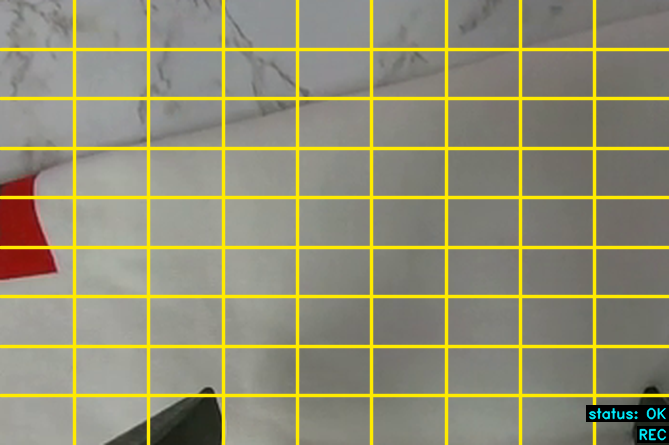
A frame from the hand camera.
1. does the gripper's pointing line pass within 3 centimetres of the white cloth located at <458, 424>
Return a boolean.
true
